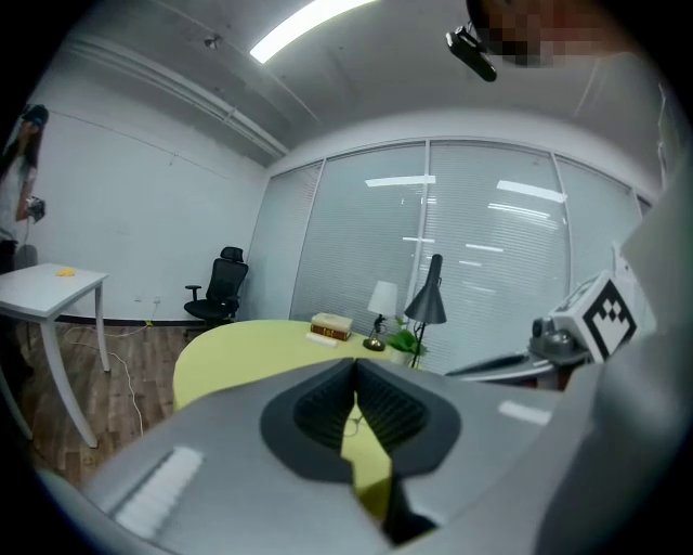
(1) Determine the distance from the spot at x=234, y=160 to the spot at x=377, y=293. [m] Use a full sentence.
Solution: The 3D distance between the spot at x=234, y=160 and the spot at x=377, y=293 comes to 2.79 metres.
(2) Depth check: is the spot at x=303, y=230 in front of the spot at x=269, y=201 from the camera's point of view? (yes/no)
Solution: yes
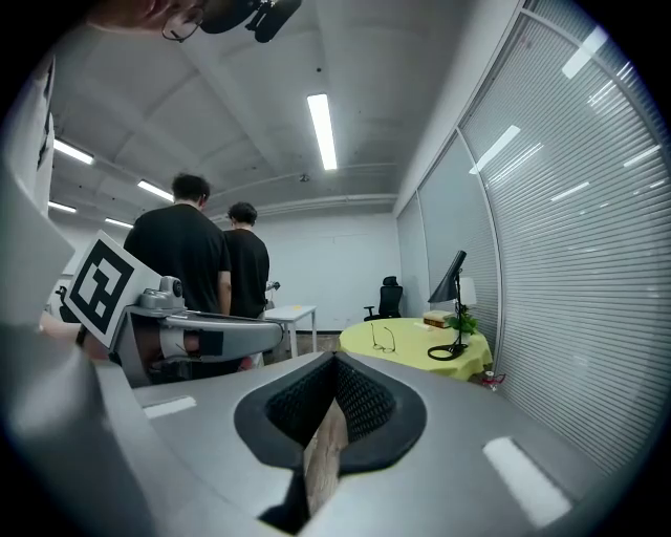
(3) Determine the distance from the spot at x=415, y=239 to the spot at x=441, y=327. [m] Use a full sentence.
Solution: The 3D distance between the spot at x=415, y=239 and the spot at x=441, y=327 comes to 1.60 metres.
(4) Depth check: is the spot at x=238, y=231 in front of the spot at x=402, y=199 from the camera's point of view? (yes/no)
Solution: yes
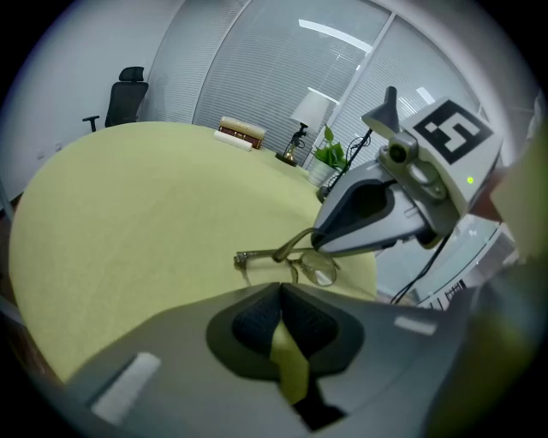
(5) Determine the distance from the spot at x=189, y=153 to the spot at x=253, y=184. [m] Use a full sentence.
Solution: The 3D distance between the spot at x=189, y=153 and the spot at x=253, y=184 comes to 0.19 metres.
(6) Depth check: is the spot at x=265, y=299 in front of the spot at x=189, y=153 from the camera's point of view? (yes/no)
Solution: yes
